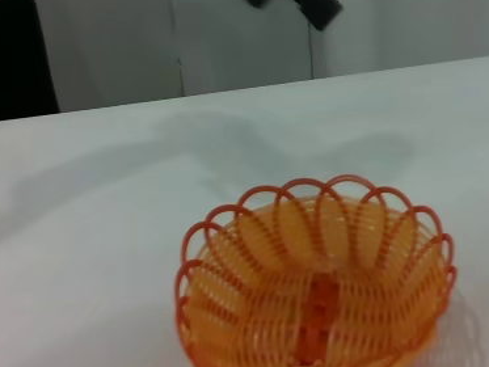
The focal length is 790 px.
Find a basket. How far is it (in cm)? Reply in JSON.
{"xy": [308, 299], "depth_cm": 43.2}
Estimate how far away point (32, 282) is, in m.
0.482
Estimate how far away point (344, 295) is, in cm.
43.4
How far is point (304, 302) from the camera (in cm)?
42.9
